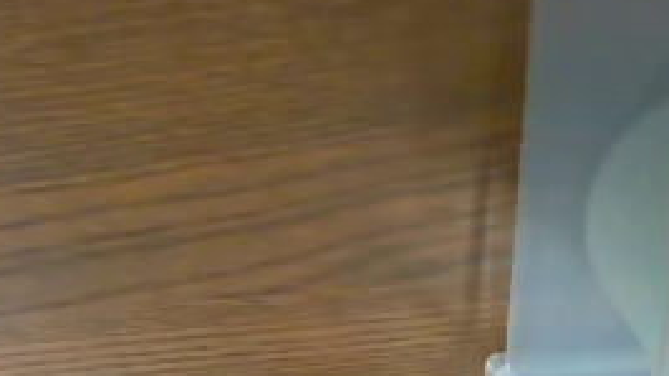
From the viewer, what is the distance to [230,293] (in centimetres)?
20.2

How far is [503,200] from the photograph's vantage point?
0.664 ft

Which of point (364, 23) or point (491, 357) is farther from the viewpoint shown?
point (491, 357)

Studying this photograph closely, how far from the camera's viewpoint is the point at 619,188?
19.9 centimetres

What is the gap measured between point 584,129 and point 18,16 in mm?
131

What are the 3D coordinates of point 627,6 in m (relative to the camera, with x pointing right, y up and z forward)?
(0.068, 0.042, 0.192)

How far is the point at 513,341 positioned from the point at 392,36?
0.08 meters

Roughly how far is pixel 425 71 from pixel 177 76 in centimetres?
5.6

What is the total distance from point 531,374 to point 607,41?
0.281 ft

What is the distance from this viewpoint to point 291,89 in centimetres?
19.3

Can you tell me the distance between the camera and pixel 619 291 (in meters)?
0.20

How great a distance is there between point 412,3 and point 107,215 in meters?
0.09

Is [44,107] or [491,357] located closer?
[44,107]

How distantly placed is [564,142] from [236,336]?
9.4 centimetres

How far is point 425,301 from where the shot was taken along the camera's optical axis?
0.21 metres

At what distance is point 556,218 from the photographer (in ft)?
0.67

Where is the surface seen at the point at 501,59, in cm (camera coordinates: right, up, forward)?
(3.9, 3.0, 19.5)

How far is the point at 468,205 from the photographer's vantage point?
0.662 feet

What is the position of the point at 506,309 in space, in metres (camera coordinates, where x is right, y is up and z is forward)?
(0.045, -0.031, 0.208)

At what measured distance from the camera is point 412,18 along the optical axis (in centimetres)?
19.1
